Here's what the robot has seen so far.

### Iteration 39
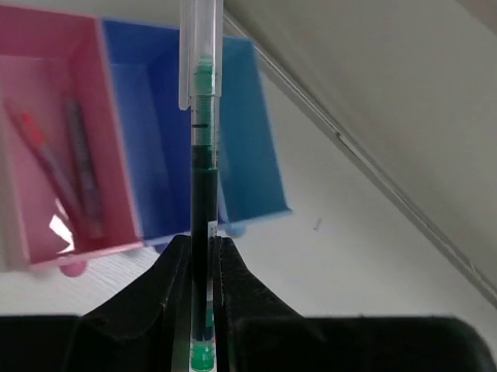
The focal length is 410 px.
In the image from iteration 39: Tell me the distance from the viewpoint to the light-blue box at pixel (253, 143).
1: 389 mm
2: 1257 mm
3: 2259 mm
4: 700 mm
1: 389 mm

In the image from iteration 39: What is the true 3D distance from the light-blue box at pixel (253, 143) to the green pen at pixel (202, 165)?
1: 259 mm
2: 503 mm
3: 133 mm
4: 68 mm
1: 259 mm


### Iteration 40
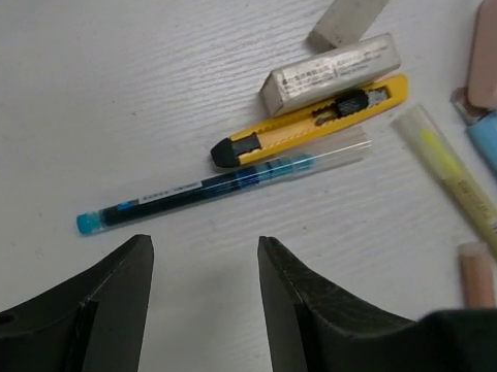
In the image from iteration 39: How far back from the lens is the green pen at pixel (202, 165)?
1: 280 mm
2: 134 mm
2: 134 mm

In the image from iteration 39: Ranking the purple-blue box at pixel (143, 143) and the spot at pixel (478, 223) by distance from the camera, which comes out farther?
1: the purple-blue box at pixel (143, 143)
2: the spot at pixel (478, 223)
2: the spot at pixel (478, 223)


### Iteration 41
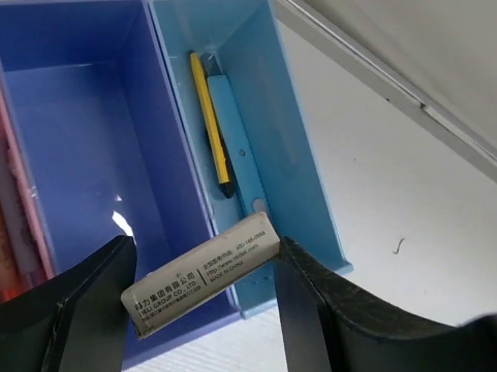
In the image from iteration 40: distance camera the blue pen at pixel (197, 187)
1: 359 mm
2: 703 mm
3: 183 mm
3: 183 mm

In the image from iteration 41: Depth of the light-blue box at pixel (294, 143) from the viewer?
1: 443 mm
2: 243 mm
2: 243 mm

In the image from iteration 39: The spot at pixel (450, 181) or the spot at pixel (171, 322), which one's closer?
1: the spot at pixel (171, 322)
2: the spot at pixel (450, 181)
1: the spot at pixel (171, 322)

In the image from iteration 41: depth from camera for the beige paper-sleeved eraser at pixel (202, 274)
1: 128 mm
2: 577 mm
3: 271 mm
1: 128 mm

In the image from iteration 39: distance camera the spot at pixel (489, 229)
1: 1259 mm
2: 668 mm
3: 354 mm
2: 668 mm

